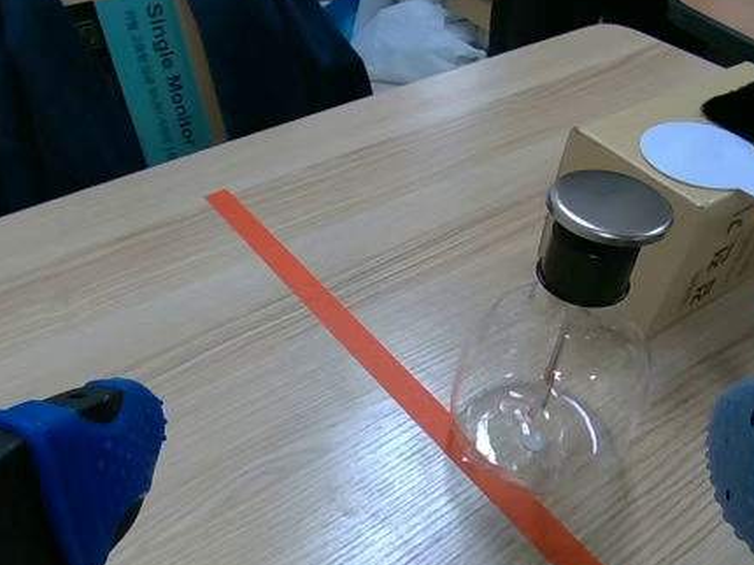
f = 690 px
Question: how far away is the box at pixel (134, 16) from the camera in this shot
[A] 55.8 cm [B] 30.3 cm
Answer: [A]

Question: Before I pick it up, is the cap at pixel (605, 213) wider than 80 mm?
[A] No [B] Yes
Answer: [A]

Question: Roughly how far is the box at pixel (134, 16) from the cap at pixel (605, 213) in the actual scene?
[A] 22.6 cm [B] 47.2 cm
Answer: [B]

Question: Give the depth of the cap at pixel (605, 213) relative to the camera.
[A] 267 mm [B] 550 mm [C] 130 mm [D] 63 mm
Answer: [A]

